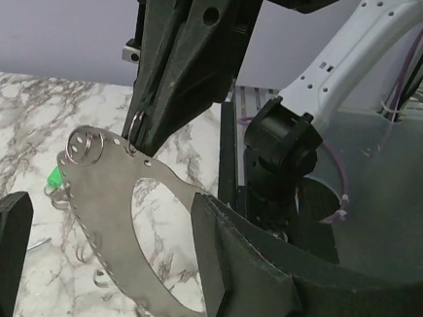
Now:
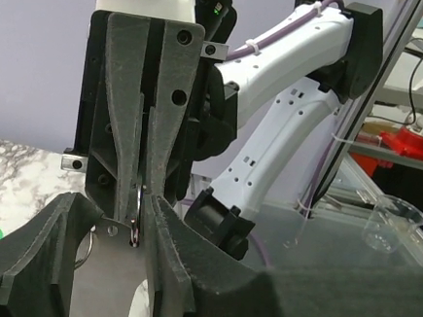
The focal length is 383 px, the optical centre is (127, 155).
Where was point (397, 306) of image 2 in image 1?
on the gripper
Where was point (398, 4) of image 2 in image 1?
out of view
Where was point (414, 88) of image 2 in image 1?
out of view
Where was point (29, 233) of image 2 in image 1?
on the gripper
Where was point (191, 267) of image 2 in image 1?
on the gripper
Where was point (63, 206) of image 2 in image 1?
moved
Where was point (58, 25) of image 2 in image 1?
out of view
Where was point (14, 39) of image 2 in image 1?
out of view
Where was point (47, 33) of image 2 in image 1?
out of view
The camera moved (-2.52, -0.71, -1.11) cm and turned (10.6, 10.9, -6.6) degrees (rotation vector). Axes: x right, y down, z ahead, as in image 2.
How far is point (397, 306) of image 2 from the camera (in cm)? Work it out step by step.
Match in image 1: it moves with the camera, so can't triangulate
Estimated depth: about 3.1 cm
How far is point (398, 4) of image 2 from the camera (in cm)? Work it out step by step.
Match in image 1: out of view, so can't triangulate
Estimated depth: about 63.9 cm
